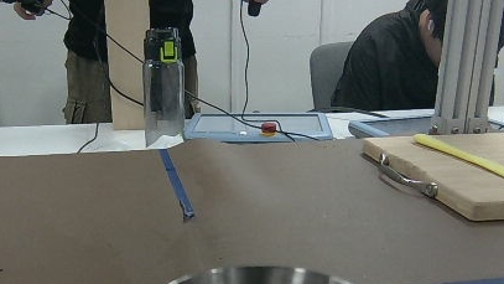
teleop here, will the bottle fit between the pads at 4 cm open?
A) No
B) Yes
A) No
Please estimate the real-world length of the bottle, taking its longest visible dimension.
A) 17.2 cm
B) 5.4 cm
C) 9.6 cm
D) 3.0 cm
A) 17.2 cm
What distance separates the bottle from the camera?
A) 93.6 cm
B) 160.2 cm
A) 93.6 cm
